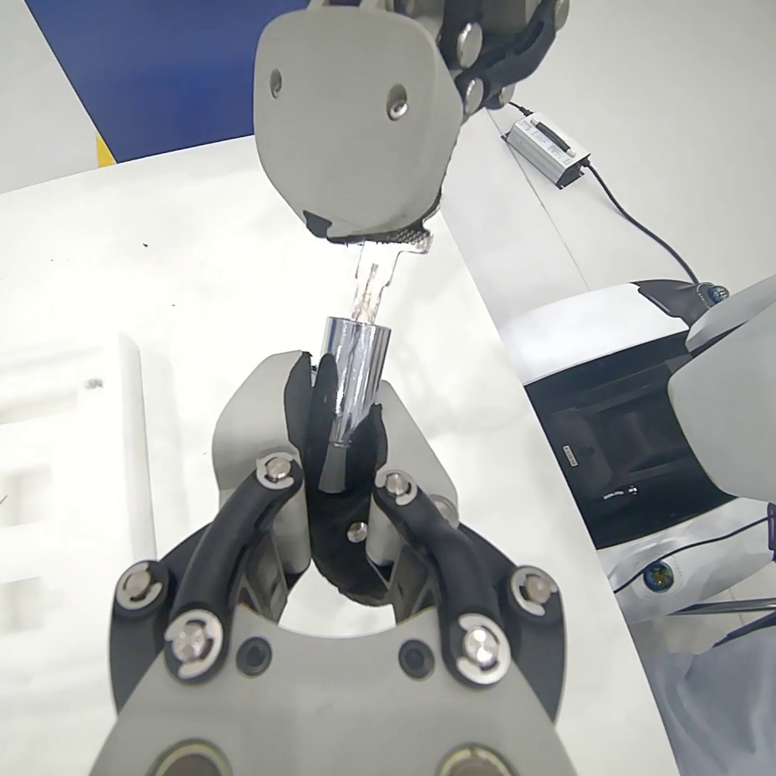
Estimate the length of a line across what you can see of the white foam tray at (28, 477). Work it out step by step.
Physical size ≈ 29.9 cm
Edge pixels: (13, 353), (41, 691)
Size in the image = sqrt((41 - 13)^2 + (691 - 353)^2) = 339 px
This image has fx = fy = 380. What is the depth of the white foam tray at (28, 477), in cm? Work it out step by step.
Distance from the camera = focal length * physical size / size in the image = 380 * 29.9 / 339 = 33.5 cm
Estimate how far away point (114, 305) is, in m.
0.425
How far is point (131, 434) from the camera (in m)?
0.354
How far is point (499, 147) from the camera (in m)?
1.344
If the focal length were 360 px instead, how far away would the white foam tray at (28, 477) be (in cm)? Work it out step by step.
Distance from the camera = focal length * physical size / size in the image = 360 * 29.9 / 339 = 31.8 cm
